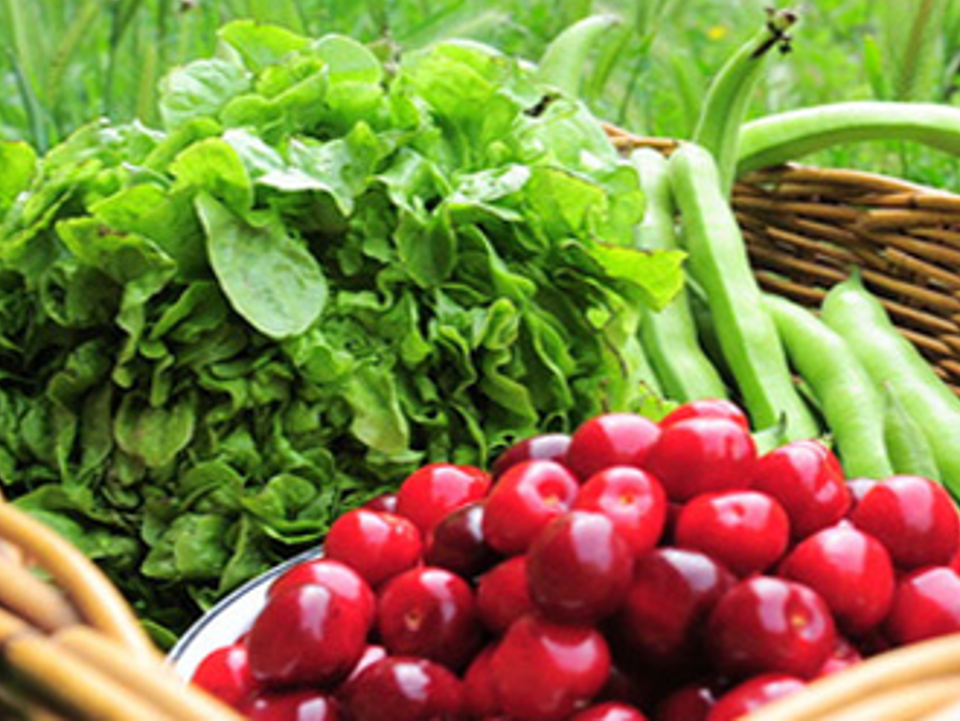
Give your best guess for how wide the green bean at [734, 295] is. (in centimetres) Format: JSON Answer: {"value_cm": 1.9}
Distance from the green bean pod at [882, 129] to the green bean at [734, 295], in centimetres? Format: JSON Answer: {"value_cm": 11.1}
